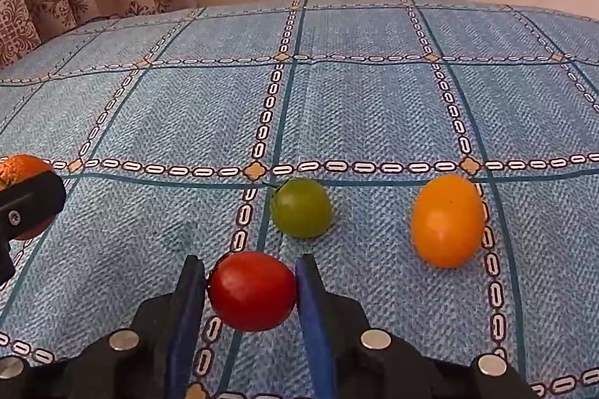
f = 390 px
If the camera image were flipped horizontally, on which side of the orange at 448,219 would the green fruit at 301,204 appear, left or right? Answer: right
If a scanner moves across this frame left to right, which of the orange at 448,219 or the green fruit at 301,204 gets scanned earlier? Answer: the green fruit
